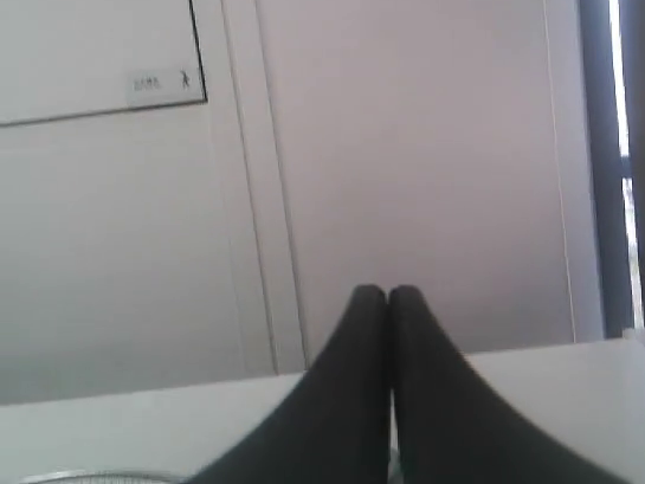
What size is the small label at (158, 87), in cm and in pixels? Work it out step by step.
Real size ≈ 12.6 cm
Endpoints: (127, 90), (200, 83)
Size in pixels = √((200 − 127)² + (90 − 83)²) = 73 px
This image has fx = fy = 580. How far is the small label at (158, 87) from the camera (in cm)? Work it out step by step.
Distance = focal length × real size / size in pixels = 580 × 12.6 / 73 = 100.1 cm
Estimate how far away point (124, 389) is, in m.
1.082
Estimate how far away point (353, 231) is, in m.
1.034
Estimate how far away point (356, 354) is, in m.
0.089
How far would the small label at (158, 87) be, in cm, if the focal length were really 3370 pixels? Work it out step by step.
Distance = focal length × real size / size in pixels = 3370 × 12.6 / 73 = 581.7 cm
